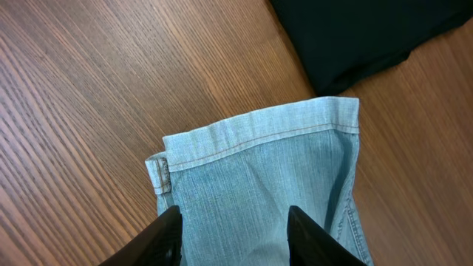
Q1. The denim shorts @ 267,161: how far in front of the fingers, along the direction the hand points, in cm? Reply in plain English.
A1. Only counting the approach direction, the denim shorts @ 267,161 are forward of the fingertip plane by 14.6 cm.

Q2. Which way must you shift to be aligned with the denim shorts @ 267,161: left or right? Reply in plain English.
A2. The denim shorts @ 267,161 are positioned to the gripper's right.

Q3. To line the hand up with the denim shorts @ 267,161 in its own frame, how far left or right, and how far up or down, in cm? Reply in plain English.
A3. The alignment correction needed for the denim shorts @ 267,161 in gripper coordinates is 3.3 cm right and 6.7 cm down.

